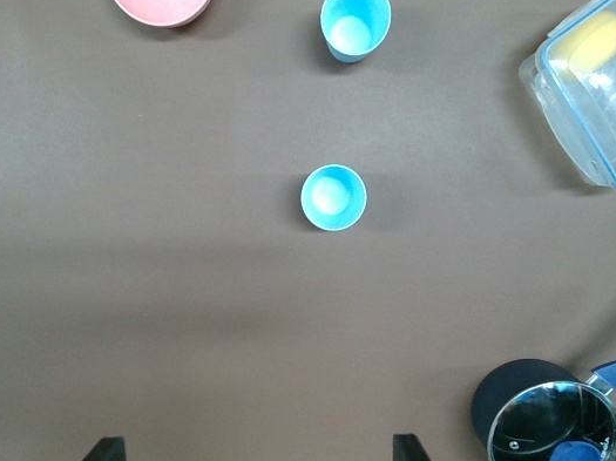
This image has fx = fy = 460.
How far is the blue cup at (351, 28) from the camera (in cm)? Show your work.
Real size ≈ 7.9 cm
Opposite edges: (322, 28), (388, 28)
Apparent size = 388 − 322 = 66 px
Depth = focal length × real size / apparent size = 460 × 7.9 / 66 = 55.1 cm
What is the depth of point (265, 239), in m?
0.635
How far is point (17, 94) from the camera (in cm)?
61.1
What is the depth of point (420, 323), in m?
0.648
